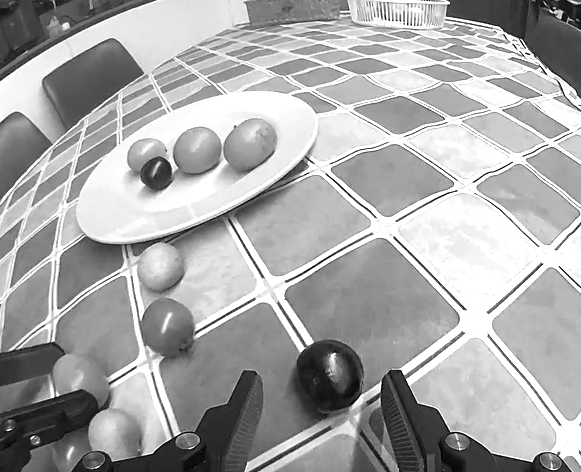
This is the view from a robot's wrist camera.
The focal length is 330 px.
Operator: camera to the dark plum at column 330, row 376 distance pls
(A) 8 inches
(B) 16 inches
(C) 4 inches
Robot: C
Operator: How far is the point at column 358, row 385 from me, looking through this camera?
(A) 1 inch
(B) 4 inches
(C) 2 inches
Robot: B
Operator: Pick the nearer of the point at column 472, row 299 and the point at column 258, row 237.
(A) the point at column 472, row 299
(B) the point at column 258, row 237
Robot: A
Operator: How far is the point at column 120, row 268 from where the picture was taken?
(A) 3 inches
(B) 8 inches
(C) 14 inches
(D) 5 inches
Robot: B
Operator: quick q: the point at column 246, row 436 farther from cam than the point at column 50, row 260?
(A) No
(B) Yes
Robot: A
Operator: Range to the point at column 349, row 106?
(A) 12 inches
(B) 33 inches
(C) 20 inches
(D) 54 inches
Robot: A
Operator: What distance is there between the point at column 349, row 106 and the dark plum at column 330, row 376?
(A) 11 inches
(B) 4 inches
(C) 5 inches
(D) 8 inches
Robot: A
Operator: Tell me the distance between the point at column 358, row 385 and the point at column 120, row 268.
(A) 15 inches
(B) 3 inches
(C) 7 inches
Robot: C
